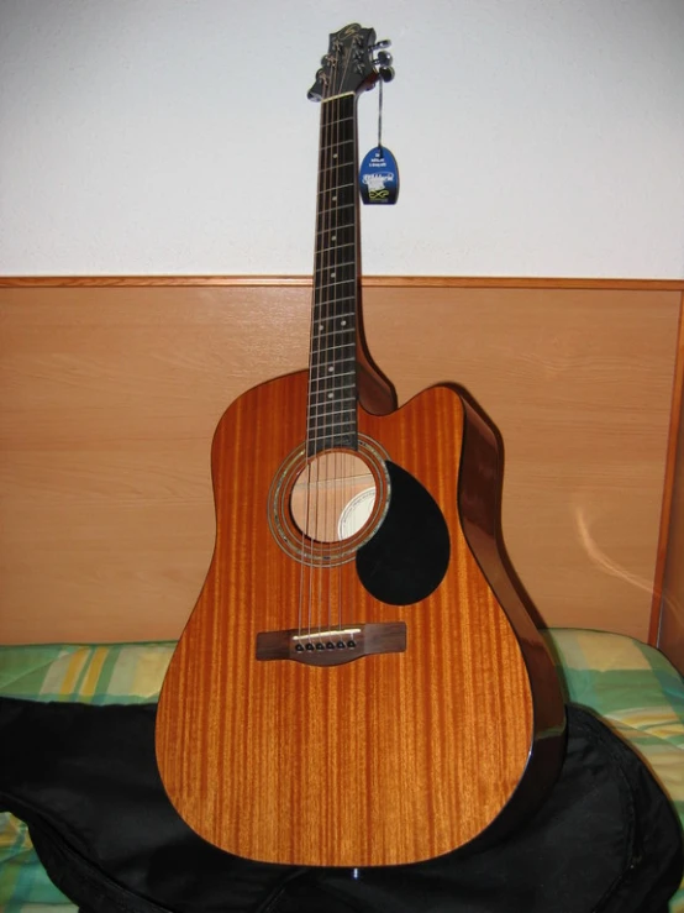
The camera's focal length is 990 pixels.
is the blue tag near (379, 177) nearer to camera compared to the guitar bridge near (332, 643) No.
is the point at (172, 426) nearer to camera compared to the acoustic guitar near (353, 593) No.
is the guitar string near (329, 386) nearer to camera compared to the point at (26, 286) Yes.
